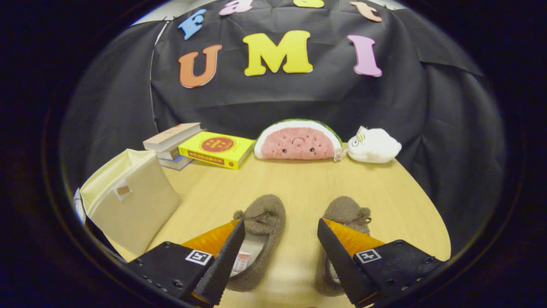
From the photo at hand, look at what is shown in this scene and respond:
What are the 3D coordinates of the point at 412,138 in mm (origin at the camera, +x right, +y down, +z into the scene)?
(846, -113, 605)

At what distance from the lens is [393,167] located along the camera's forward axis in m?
0.419

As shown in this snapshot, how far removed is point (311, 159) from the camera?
0.499 metres

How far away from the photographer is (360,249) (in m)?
0.072

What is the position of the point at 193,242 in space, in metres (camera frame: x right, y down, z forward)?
(-0.066, 0.080, 0.084)

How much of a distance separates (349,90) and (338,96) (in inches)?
2.99

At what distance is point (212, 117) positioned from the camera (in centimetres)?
81.2

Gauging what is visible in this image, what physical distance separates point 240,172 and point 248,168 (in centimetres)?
3.3

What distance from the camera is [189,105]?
0.802 metres

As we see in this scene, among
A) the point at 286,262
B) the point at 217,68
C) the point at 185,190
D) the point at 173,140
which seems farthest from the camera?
the point at 217,68

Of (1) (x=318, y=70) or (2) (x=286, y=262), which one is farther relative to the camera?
(1) (x=318, y=70)

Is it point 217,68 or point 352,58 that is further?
point 217,68

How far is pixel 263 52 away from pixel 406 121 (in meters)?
0.908

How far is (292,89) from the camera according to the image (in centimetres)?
66.6

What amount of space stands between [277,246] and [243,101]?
745 millimetres

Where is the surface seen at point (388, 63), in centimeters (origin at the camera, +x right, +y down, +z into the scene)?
(60.1, -56.4, 45.4)

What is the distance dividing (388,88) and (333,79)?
0.323 metres

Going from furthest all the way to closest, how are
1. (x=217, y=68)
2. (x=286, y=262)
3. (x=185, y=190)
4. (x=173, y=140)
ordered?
(x=217, y=68), (x=173, y=140), (x=185, y=190), (x=286, y=262)

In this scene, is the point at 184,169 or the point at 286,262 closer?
the point at 286,262

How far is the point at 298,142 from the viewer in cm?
46.4

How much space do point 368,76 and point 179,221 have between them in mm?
972

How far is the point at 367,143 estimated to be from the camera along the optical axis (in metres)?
0.412

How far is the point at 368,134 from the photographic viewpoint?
1.393 ft
